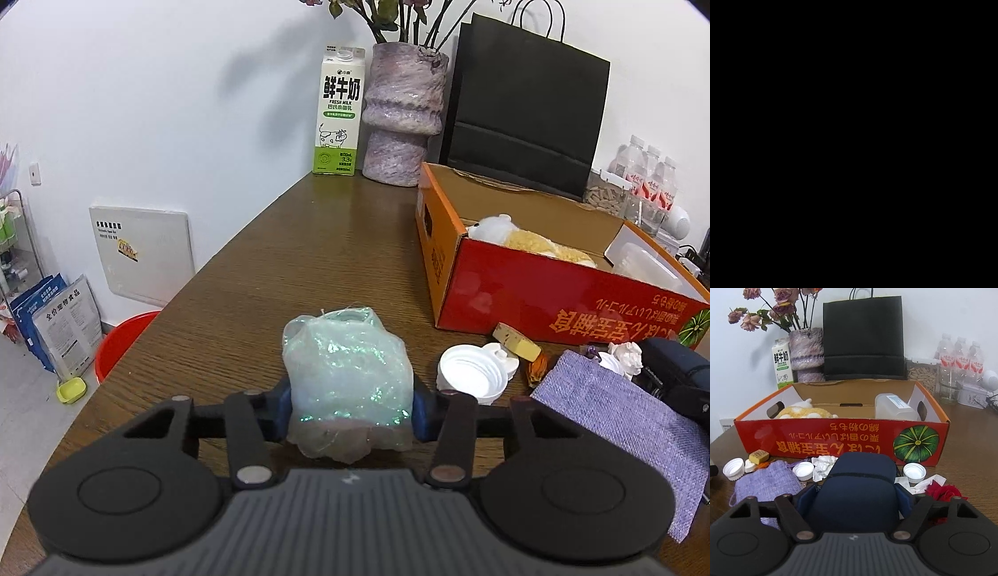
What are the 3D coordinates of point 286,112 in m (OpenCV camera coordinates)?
(-0.134, -0.377, 0.594)

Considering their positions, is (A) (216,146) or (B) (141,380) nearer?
(B) (141,380)

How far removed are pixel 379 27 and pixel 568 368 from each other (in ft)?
1.668

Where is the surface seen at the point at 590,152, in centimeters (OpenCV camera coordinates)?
(40.5, -24.6, 41.6)

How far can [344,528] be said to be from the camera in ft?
0.148

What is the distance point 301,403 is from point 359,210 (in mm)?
338

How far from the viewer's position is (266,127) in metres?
0.616

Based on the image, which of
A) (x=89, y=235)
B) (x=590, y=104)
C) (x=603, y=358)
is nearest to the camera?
(x=603, y=358)

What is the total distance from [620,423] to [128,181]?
106.0 centimetres

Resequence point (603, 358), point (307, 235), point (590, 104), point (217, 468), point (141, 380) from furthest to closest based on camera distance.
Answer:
1. point (590, 104)
2. point (307, 235)
3. point (603, 358)
4. point (141, 380)
5. point (217, 468)

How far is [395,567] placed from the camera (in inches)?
1.44

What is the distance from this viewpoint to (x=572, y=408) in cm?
15.6

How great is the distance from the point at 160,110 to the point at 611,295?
904mm

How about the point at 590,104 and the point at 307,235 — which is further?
the point at 590,104

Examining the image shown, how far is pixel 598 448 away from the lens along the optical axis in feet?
0.185

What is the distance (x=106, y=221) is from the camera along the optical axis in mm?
808

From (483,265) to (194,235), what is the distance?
79.4cm

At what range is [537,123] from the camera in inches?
16.78

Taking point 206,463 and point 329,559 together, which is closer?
point 329,559

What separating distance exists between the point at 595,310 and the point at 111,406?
327 mm

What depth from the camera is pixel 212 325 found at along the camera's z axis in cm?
21.0

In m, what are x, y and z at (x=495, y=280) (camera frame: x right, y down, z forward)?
(0.092, -0.011, 0.200)

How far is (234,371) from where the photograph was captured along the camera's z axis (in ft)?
0.593
